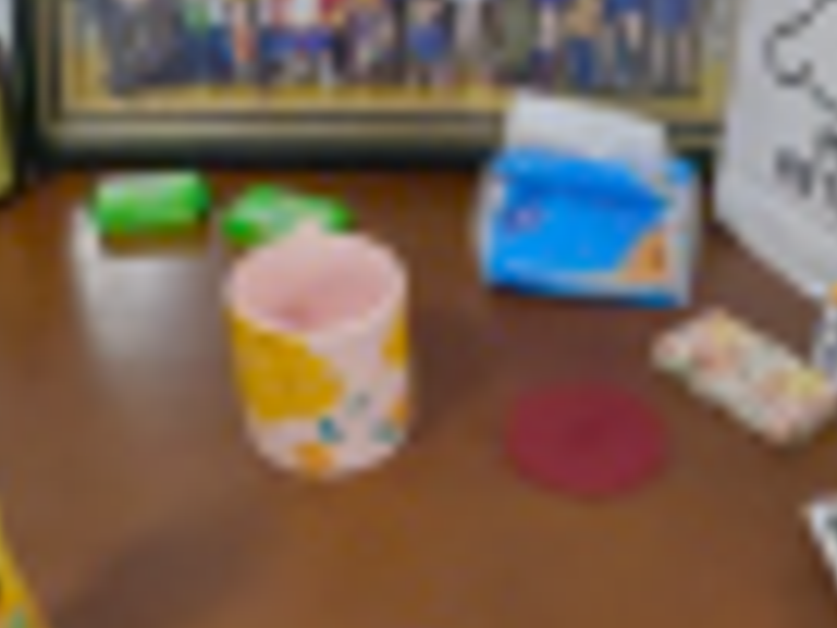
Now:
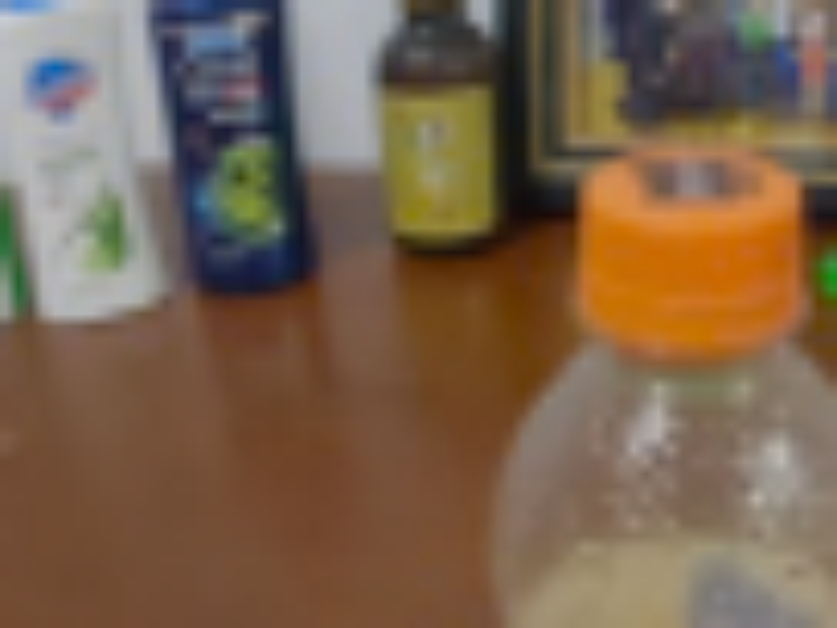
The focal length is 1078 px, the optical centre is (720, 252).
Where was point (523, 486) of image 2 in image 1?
out of view
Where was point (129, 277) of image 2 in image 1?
out of view
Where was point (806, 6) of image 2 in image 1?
out of view
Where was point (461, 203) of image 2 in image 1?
out of view
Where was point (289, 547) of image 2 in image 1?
out of view
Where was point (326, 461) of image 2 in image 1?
out of view
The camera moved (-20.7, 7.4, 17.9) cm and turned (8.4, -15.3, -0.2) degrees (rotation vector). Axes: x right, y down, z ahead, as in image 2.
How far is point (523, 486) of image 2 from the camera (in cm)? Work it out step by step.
Same point in image 1: out of view, so can't triangulate
Estimated depth ≈ 15.8 cm
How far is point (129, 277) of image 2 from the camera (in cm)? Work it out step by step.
Same point in image 1: out of view, so can't triangulate
Estimated depth ≈ 54.4 cm
